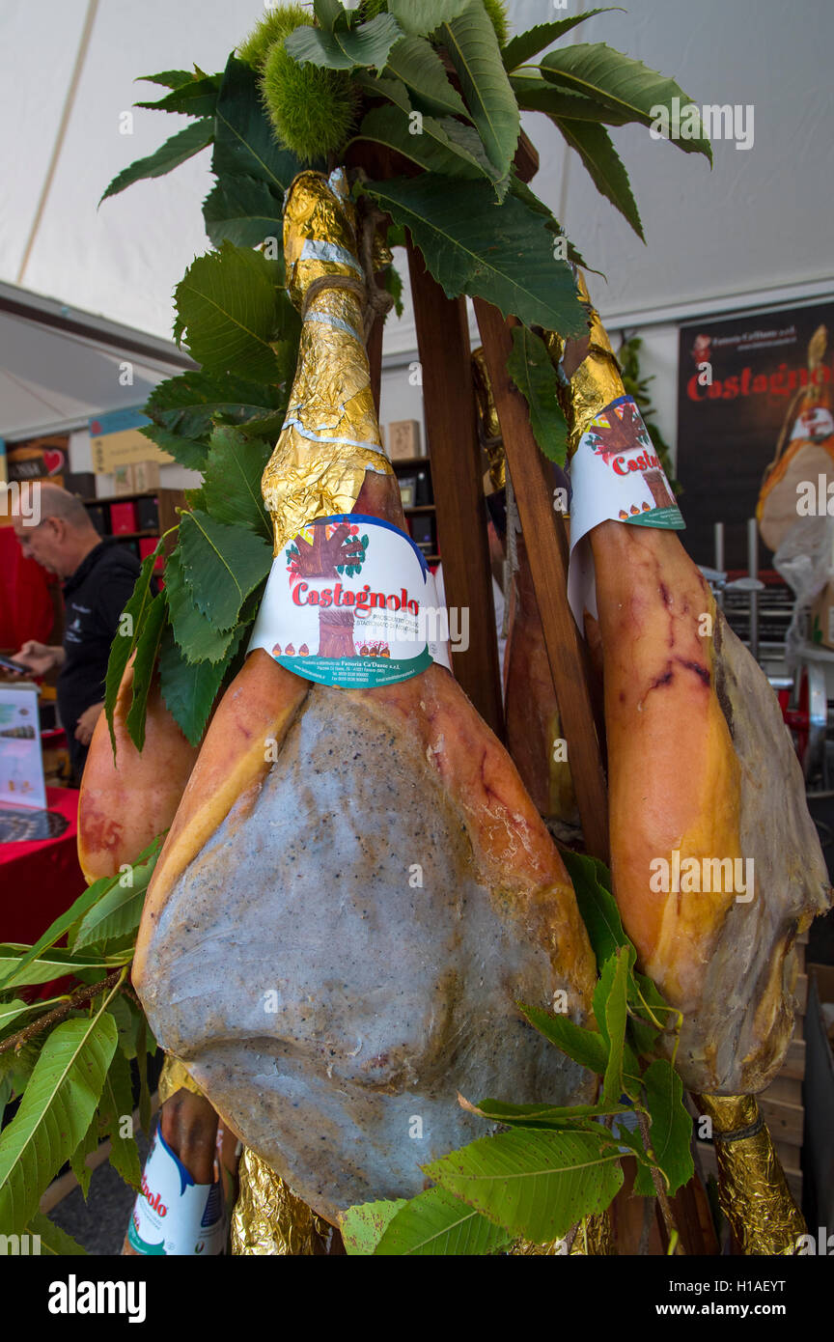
Question: Verify: the wooden beam at pixel (547, 584) has smaller depth from the camera than the cured ham leg at pixel (351, 857). (Y/N)
Answer: N

Question: Verify: the man holding phone has smaller depth from the camera than the gold foil wrapping at pixel (323, 365). (Y/N)
Answer: N

Question: Verify: the spot at (754, 984) has smaller depth from the camera than the spot at (501, 1034). (Y/N)
Answer: N

Question: Verify: the spot at (762, 69) has smaller depth from the camera than the spiky seed pod at pixel (307, 103). (Y/N)
Answer: N

Question: distance from camera to the spot at (722, 857) in cm? Roughly is fine. Leave out the unit.
Answer: 58

